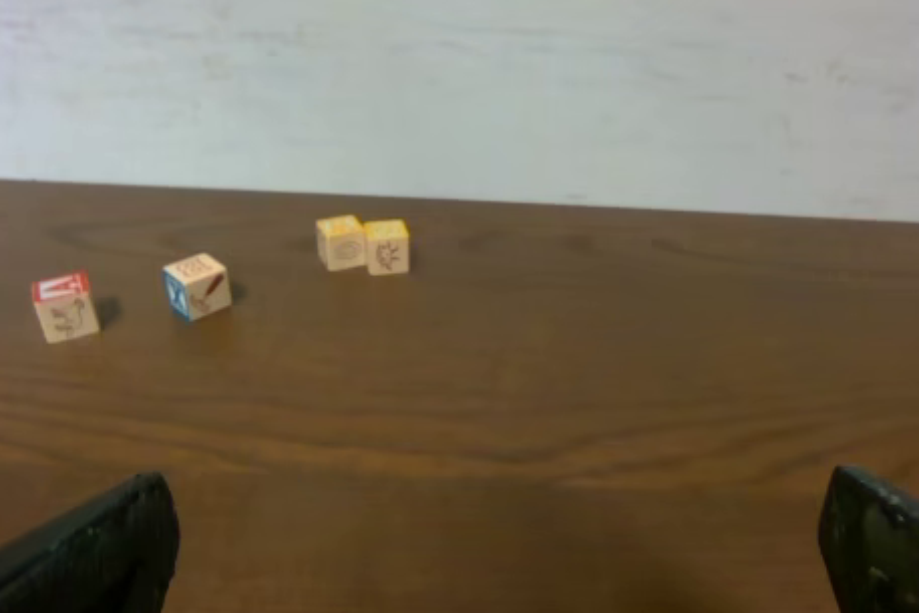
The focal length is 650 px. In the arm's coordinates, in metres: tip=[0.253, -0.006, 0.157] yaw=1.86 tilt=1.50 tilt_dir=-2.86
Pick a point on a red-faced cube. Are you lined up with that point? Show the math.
Red-faced cube: at (65, 306)
Going straight down, the gripper lands: below the image
Gap right in the image ≈ -0.250 m
Gap up in the image ≈ 0.267 m
Image right, in the arm's axes = (cos(yaw), sin(yaw)) = (cos(1.86), sin(1.86)) = (-0.285, 0.958)
Image up, in the arm's axes = (-sin(yaw), cos(yaw)) = (-0.958, -0.285)
Move = gap right × image right + gap up × image up = -0.250 × (-0.285, 0.958) + 0.267 × (-0.958, -0.285) = (-0.185, -0.316) m
Target = tip + move = (0.253, -0.006) + (-0.185, -0.316) = (0.068, -0.322) m
Length of the move = √((-0.185)² + (-0.316)²) = 0.366 m
Lined up (within 0.02 m)? 0.366 ≥ 0.02, so no
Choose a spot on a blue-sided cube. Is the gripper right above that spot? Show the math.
Blue-sided cube: at (198, 288)
Going straight down, the gripper lands: below the image
Gap right in the image ≈ -0.180 m
Gap up in the image ≈ 0.293 m
Image right, in the arm's axes = (cos(yaw), sin(yaw)) = (cos(1.86), sin(1.86)) = (-0.285, 0.958)
Image up, in the arm's axes = (-sin(yaw), cos(yaw)) = (-0.958, -0.285)
Move = gap right × image right + gap up × image up = -0.180 × (-0.285, 0.958) + 0.293 × (-0.958, -0.285) = (-0.229, -0.256) m
Target = tip + move = (0.253, -0.006) + (-0.229, -0.256) = (0.024, -0.262) m
Length of the move = √((-0.229)² + (-0.256)²) = 0.343 m
Lined up (within 0.02 m)? 0.343 ≥ 0.02, so no
